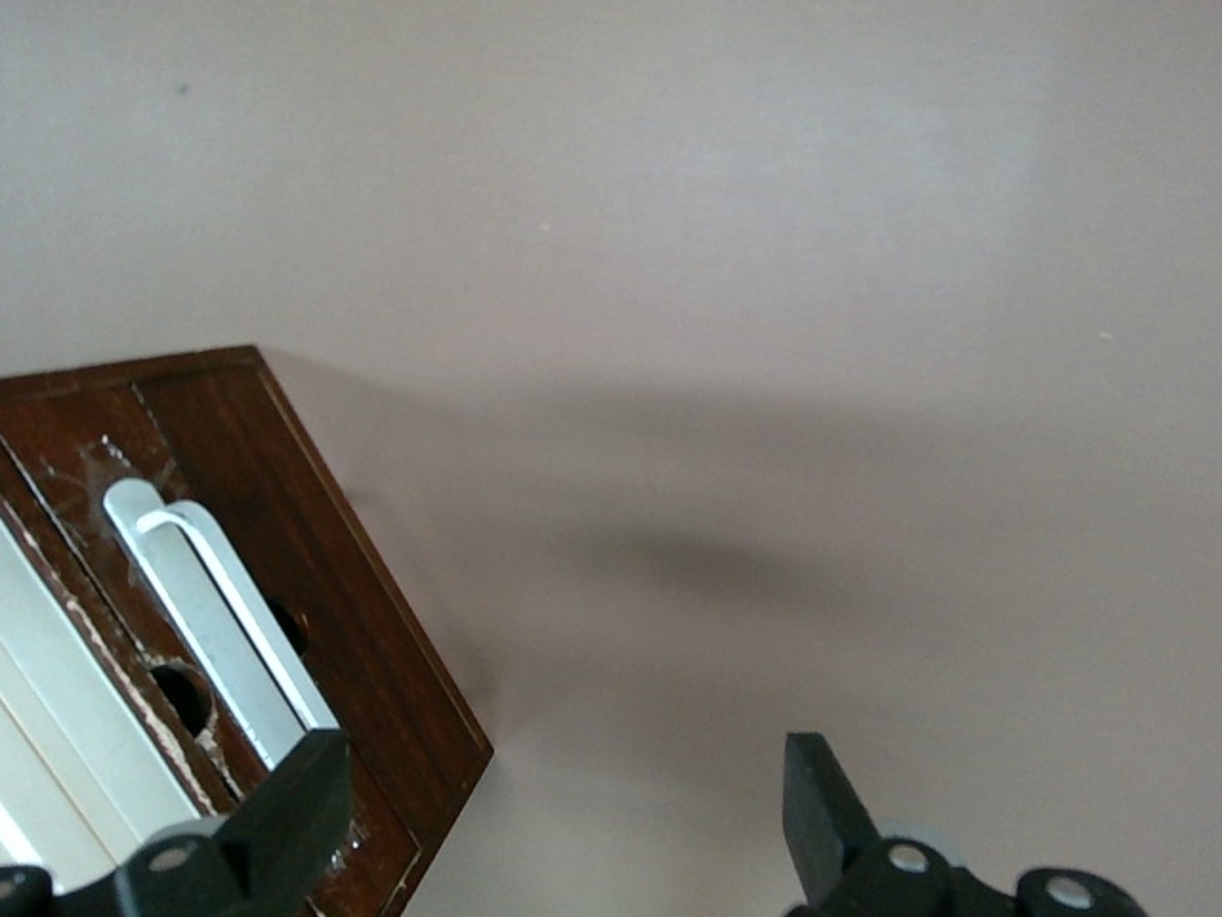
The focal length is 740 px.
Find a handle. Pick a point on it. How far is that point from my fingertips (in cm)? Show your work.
Where the fingertips would meet: at (561, 706), depth: about 16.3 cm
Handle: at (220, 619), depth: about 39.7 cm
Forward = object depth - fingertip depth = 39.7 - 16.3 = 23.4 cm
Right of the fingertips: about -20.1 cm
Down from the fingertips: about 2.9 cm
Straight-line distance = sqrt(forward^2 + right^2 + down^2) = sqrt(23.4^2 + (-20.1)^2 + 2.9^2) = 31.0 cm
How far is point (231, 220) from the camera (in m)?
0.496
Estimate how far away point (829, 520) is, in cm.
47.4
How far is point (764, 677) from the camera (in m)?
0.516
